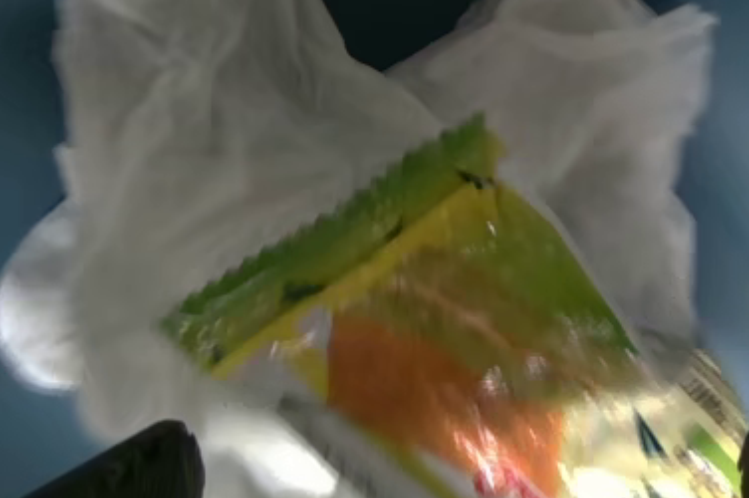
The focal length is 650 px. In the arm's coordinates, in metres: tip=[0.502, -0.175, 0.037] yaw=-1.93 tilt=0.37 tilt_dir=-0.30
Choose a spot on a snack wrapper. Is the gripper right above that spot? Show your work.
Snack wrapper: at (419, 327)
Where the gripper would land: (465, 449)
Offset right in the image ≈ -0.006 m
Offset up in the image ≈ 0.020 m
Image right, in the arm's axes = (cos(yaw), sin(yaw)) = (cos(-1.93), sin(-1.93)) = (-0.352, -0.936)
Image up, in the arm's axes = (-sin(yaw), cos(yaw)) = (0.936, -0.352)
Move = offset right * image right + offset up * image up = -0.006 * (-0.352, -0.936) + 0.020 * (0.936, -0.352) = (0.021, -0.001) m
New position = tip + move = (0.502, -0.175) + (0.021, -0.001) = (0.523, -0.176) m
Distance to move = sqrt(0.021^2 + (-0.001)^2) = 0.021 m
Lined up (within 0.02 m)? 0.021 >= 0.02, so no
